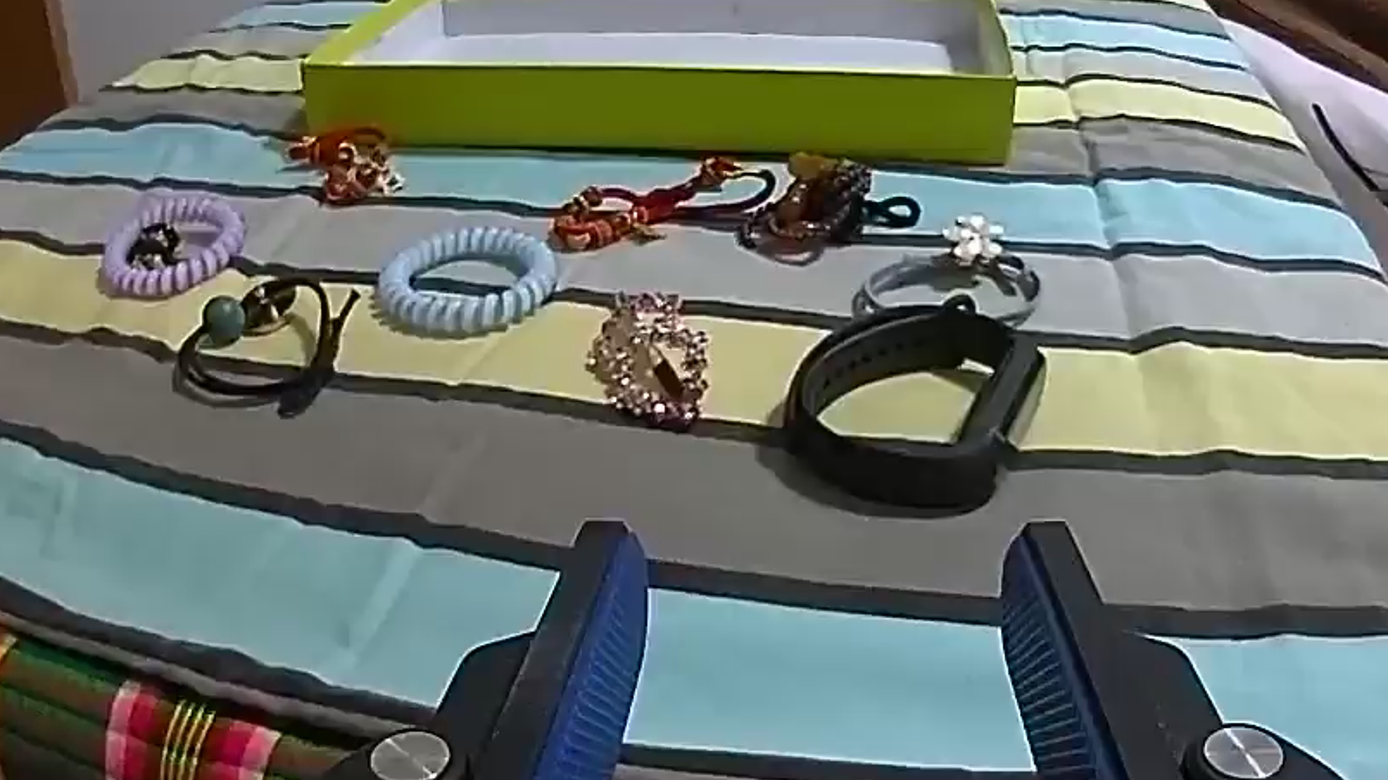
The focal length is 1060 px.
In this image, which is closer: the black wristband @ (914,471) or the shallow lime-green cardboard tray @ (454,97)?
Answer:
The black wristband is closer.
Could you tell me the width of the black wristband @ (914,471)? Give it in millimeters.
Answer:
Maybe 52 mm.
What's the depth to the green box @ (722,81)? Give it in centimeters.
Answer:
The green box @ (722,81) sits about 37.2 cm away.
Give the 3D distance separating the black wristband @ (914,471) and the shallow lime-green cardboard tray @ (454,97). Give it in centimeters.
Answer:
approx 24.8 cm
